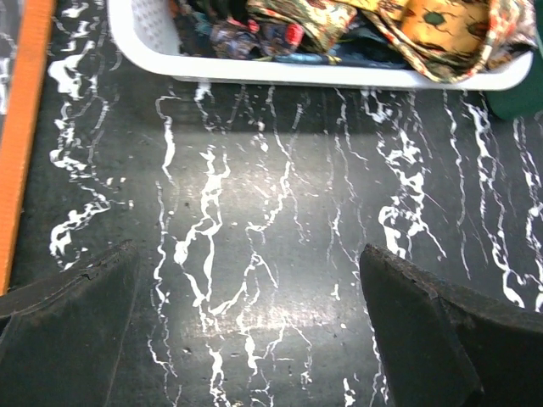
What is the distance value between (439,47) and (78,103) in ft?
1.046

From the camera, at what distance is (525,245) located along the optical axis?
1.444 feet

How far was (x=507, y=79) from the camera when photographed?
32.0 cm

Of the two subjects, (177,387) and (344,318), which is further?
(344,318)

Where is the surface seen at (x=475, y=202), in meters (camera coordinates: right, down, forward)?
(0.233, -0.001, 0.427)

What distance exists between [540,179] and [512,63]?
0.639ft

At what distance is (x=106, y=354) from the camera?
11.4 cm

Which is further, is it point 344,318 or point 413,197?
point 413,197

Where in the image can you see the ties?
(411, 25)

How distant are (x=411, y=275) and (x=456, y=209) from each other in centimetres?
35.6

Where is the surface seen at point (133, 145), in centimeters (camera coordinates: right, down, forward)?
(-12.9, -5.4, 33.7)

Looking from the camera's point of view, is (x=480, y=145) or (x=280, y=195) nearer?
(x=280, y=195)

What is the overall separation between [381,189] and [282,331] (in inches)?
7.09

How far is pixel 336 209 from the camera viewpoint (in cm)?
38.3

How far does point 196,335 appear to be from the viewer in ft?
1.103

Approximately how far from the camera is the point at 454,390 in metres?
0.082

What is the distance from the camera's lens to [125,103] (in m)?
0.338

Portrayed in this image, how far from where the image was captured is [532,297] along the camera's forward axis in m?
0.436
